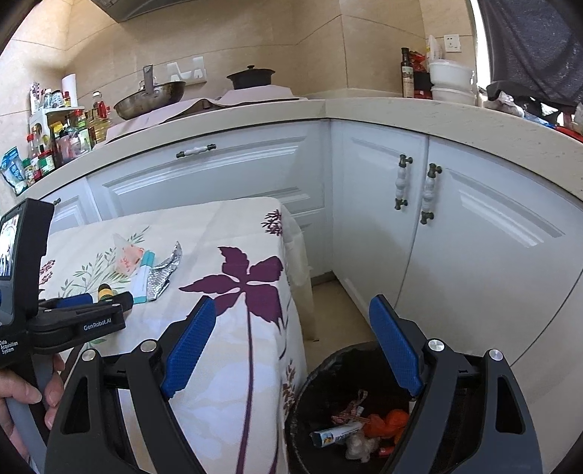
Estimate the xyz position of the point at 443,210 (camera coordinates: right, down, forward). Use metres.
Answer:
(0.274, -0.049, 0.352)

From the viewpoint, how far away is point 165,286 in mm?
222

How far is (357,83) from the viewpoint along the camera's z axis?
2.216 ft

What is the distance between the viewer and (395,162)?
1.462ft

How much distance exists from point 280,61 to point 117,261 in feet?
3.949

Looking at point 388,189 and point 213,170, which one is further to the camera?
point 213,170

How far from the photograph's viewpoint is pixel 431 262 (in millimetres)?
410

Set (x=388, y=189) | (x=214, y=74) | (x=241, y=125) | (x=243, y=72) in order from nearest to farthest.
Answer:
1. (x=388, y=189)
2. (x=241, y=125)
3. (x=243, y=72)
4. (x=214, y=74)

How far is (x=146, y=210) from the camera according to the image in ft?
2.043

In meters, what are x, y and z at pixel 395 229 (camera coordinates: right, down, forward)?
(0.245, -0.018, 0.506)

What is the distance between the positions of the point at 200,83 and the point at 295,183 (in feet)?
2.522

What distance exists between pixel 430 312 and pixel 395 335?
0.457 metres

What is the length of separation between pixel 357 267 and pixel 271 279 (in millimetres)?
583

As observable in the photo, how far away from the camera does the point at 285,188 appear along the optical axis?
29.26 inches

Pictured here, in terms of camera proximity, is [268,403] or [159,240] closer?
[268,403]

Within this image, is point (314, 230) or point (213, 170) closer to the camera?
point (213, 170)

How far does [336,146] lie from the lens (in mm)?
683

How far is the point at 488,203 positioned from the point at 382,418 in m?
0.408

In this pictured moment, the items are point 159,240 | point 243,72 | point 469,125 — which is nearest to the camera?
point 469,125

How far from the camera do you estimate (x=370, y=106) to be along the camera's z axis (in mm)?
432

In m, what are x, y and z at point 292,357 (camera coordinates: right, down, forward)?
(0.001, 0.144, 0.251)

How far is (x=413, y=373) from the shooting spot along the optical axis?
6.2 centimetres

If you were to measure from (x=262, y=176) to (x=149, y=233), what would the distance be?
42.5cm
